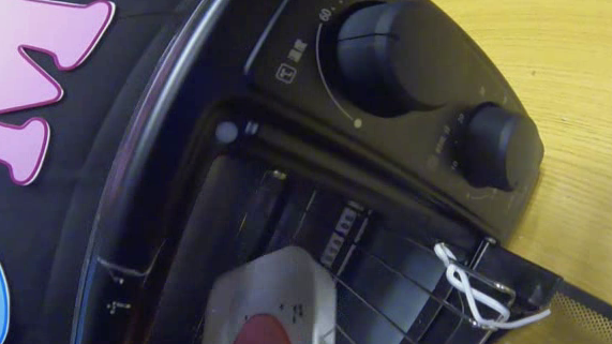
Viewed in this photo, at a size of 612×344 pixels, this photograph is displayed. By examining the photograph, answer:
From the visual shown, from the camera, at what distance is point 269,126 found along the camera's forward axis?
85mm

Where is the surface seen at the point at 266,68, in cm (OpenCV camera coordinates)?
(-0.9, -2.8, 7.8)

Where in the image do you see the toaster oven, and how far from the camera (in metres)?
(345, 166), 0.099 metres

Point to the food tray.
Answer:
(281, 315)

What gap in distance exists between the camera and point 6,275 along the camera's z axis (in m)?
0.405

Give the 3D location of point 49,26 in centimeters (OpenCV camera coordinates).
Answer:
(-41.7, -32.2, 42.8)

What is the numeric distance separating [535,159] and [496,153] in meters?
0.041

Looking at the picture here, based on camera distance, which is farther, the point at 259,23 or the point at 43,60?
the point at 43,60

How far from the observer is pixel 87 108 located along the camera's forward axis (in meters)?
0.482

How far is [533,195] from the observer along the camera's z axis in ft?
0.577

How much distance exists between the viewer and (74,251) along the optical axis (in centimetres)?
47.4

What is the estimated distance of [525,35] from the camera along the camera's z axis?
22.1 cm

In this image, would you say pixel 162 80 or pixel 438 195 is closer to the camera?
pixel 162 80

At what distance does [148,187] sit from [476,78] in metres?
0.114

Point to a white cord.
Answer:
[487,309]

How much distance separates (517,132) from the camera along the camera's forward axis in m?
0.117

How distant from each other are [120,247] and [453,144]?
0.109m

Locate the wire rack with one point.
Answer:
(393, 325)

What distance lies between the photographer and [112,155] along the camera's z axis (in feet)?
1.661

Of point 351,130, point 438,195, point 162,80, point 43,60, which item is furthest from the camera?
point 43,60
